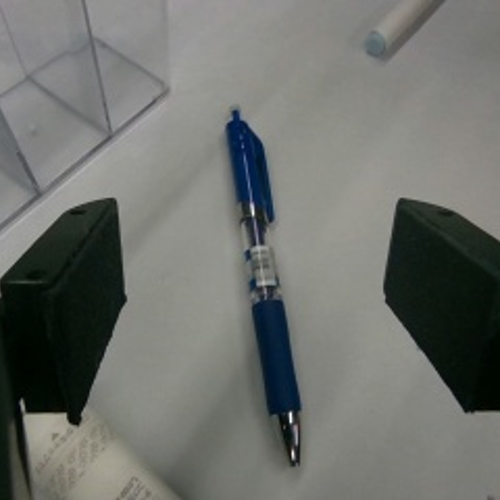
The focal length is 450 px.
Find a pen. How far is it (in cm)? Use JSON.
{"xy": [244, 144], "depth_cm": 19.5}
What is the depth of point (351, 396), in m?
0.159
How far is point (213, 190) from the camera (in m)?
0.196
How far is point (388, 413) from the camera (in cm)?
15.7
